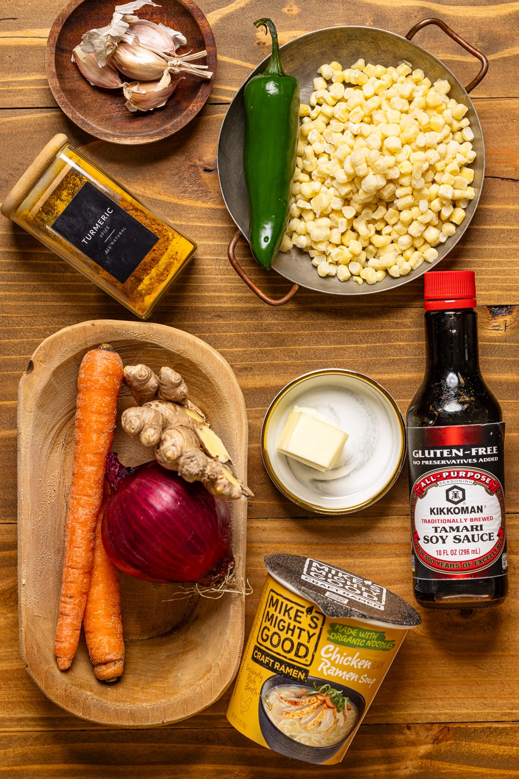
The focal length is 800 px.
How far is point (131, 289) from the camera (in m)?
0.476
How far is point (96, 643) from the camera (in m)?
0.482
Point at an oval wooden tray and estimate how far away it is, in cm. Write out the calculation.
Location: (152, 619)
Opposite edges: (102, 320), (139, 725)
Apparent size = √((139 − 102)² + (725 − 320)²) = 407 px
True size ≈ 24.2 cm
Distance = focal length × true size ÷ apparent size = 800 × 24.2 ÷ 407 = 47.6 cm
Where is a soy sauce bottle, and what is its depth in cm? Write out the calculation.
Location: (456, 459)
Opposite edges: (449, 272), (460, 607)
Apparent size = √((460 − 449)² + (607 − 272)²) = 335 px
True size ≈ 19.7 cm
Distance = focal length × true size ÷ apparent size = 800 × 19.7 ÷ 335 = 47.0 cm
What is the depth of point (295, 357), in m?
0.518
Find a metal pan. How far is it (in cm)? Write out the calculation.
Location: (306, 72)
Opposite edges: (245, 280), (425, 19)
Apparent size = √((425 − 245)² + (280 − 19)²) = 317 px
True size ≈ 19.8 cm
Distance = focal length × true size ÷ apparent size = 800 × 19.8 ÷ 317 = 50.0 cm
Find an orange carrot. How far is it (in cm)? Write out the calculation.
Location: (87, 489)
Opposite edges: (63, 668), (103, 343)
Apparent size = √((103 − 63)² + (668 − 343)²) = 327 px
True size ≈ 19.4 cm
Distance = focal length × true size ÷ apparent size = 800 × 19.4 ÷ 327 = 47.5 cm
